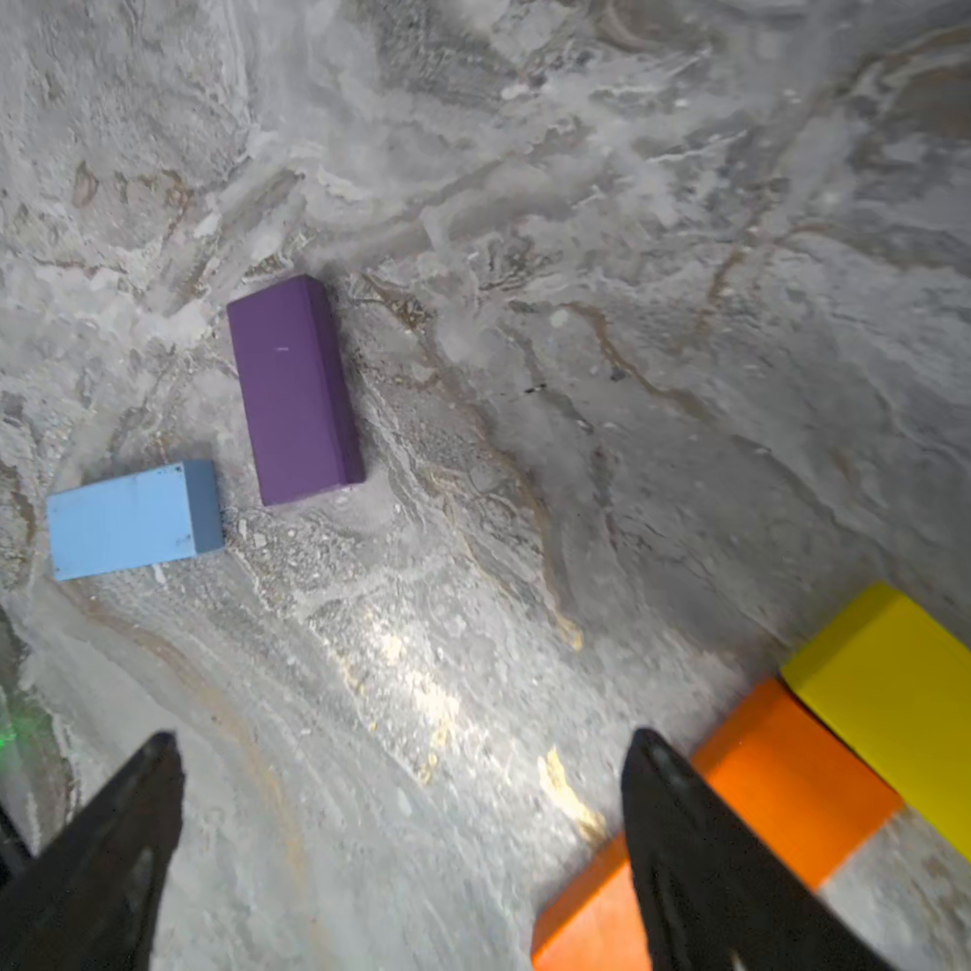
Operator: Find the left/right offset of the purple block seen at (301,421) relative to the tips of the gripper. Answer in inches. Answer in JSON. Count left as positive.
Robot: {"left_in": 1.3}
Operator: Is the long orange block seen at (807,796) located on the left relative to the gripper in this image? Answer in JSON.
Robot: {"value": false}
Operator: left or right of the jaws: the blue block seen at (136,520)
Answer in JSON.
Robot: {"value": "left"}
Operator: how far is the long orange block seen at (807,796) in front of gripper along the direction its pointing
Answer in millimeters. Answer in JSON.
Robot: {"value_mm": 21}
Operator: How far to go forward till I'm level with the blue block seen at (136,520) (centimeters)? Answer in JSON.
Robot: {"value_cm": 9.8}
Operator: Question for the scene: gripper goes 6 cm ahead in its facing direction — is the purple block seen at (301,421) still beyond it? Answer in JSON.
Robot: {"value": true}
